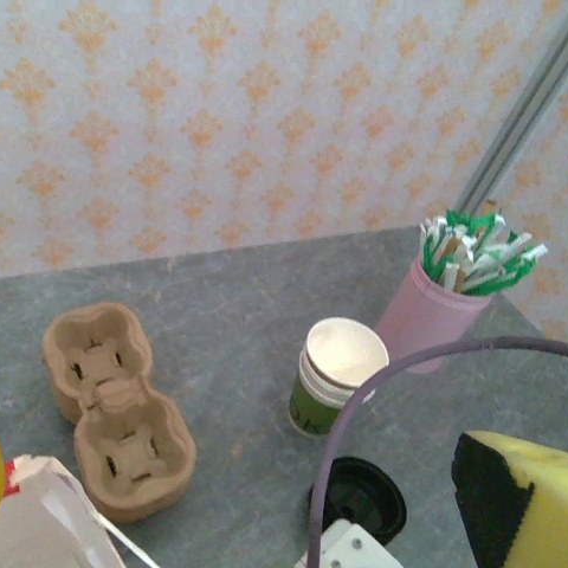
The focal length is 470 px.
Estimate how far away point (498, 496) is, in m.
0.079
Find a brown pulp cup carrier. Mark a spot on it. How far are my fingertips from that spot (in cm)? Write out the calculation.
Where the fingertips would meet: at (223, 457), depth ≈ 9.4 cm
Brown pulp cup carrier: at (135, 450), depth ≈ 47.9 cm
Ahead = object depth - fingertip depth = 47.9 - 9.4 = 38.5 cm
Right of the fingertips ≈ -8.6 cm
Down from the fingertips ≈ 13.6 cm
Straight-line distance = √(ahead² + right² + down²) = √(38.5² + (-8.6)² + 13.6²) = 41.7 cm
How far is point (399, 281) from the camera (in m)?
0.800
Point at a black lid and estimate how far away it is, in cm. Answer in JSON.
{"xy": [363, 497], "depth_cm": 49.8}
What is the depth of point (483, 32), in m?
0.655
